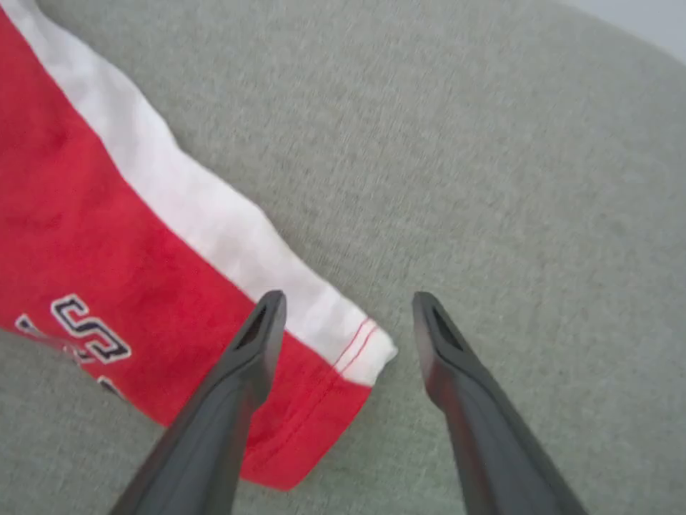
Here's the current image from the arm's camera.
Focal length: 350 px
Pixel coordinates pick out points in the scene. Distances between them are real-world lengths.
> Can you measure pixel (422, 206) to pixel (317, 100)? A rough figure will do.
The distance is about 0.09 m.
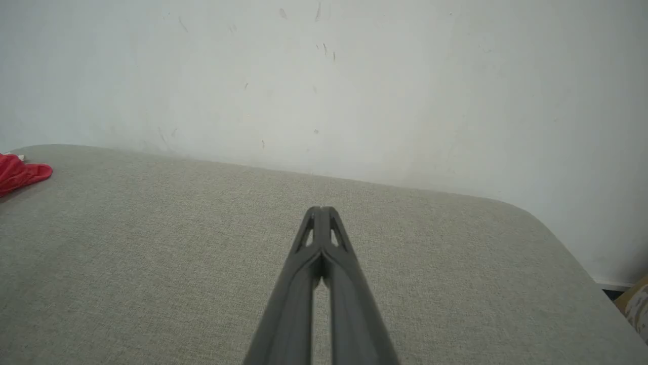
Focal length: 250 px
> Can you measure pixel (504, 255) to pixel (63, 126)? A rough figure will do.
The distance is about 1.03 m.
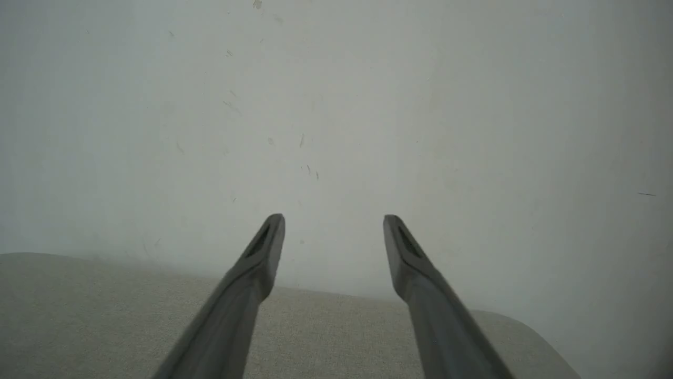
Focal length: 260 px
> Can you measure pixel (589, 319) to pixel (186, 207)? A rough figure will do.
The distance is about 0.94 m.
